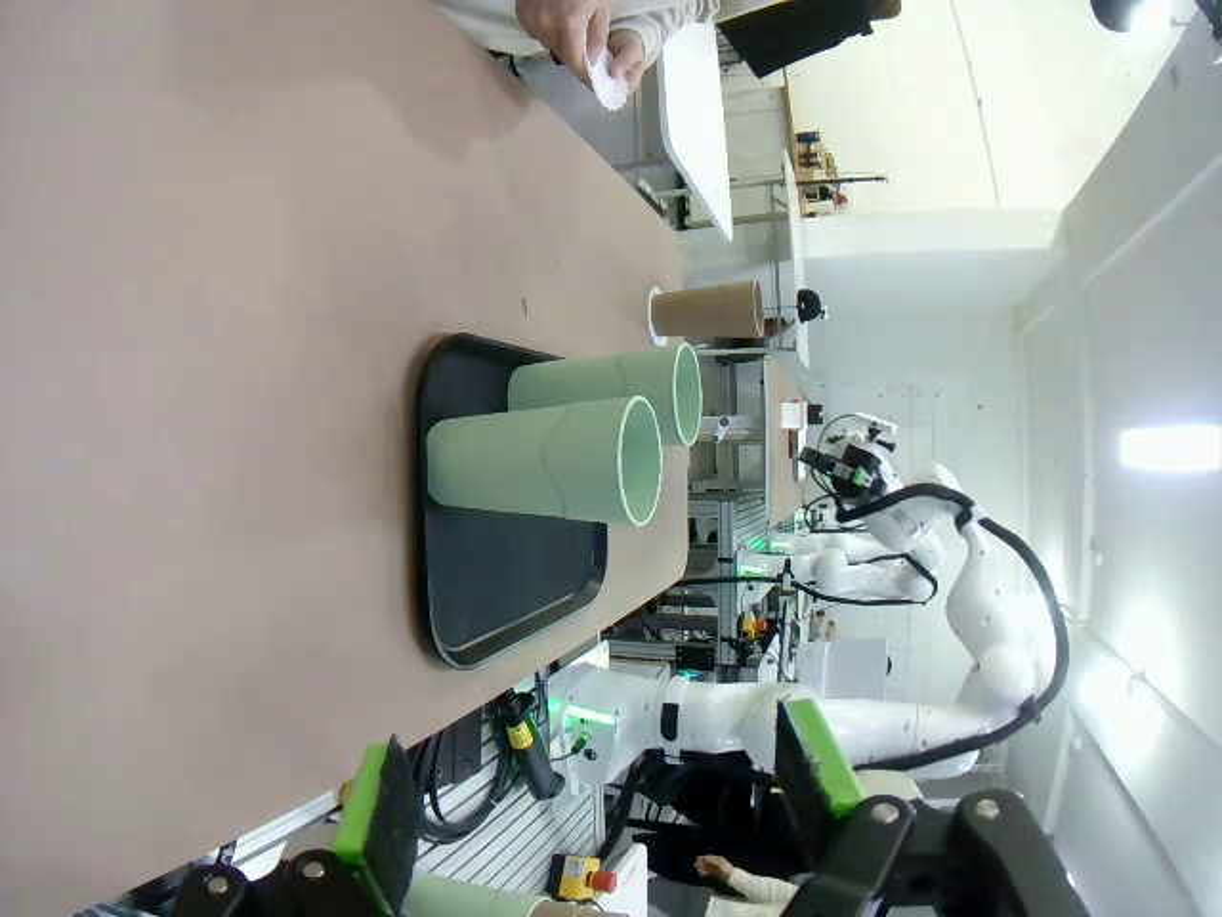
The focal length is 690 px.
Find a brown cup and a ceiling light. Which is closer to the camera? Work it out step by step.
Brown cup: pixel (728, 310), depth ≈ 95.7 cm
Ceiling light: pixel (1173, 449), depth ≈ 209.4 cm
Comparison: 95.7 < 209.4
Closer to the camera: brown cup
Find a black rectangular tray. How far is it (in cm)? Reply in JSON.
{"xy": [503, 574], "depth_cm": 61.3}
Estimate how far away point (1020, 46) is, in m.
2.842
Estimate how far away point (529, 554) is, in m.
0.661
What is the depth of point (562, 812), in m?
1.014
